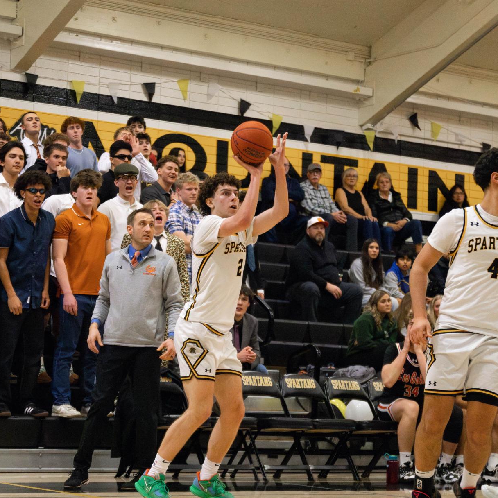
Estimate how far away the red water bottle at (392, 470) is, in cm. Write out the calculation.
Opposite edges: (392, 454), (392, 485)
Physical span ≈ 26.5 cm
Apparent span = 485 − 454 = 31 px
Focal length ≈ 830 px
Distance = focal length × physical span ÷ apparent span = 830 × 26.5 ÷ 31 = 709.5 cm
